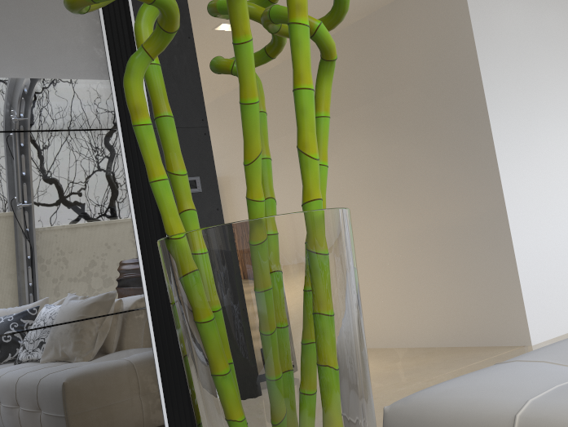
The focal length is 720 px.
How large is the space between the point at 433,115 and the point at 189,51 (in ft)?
9.41

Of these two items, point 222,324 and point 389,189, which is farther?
point 389,189

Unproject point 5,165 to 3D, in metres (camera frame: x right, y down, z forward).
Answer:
(-1.08, -0.19, 2.86)

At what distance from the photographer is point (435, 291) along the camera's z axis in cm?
593

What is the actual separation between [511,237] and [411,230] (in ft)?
3.29

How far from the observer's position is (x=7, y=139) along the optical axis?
2.88 m

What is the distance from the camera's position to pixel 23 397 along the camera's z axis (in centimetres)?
276

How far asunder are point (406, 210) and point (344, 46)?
1.62m

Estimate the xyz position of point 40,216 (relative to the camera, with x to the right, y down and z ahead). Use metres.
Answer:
(-0.96, 0.01, 2.90)

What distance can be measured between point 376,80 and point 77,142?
372 centimetres

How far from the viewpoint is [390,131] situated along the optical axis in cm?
618

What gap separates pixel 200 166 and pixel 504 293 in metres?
2.99

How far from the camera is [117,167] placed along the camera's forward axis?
312 centimetres

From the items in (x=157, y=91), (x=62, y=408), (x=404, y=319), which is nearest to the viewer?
(x=157, y=91)

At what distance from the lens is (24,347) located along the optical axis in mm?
2790

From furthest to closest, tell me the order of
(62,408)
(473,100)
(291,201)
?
1. (291,201)
2. (473,100)
3. (62,408)

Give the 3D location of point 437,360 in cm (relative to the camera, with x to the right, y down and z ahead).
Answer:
(114, 109, 533)

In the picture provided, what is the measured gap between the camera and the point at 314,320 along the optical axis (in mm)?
665

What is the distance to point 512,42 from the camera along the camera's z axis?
5.66 m

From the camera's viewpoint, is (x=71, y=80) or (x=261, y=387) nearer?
(x=261, y=387)

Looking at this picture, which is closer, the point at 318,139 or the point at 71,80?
the point at 318,139

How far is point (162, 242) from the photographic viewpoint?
710mm

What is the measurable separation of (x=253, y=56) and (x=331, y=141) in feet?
20.4
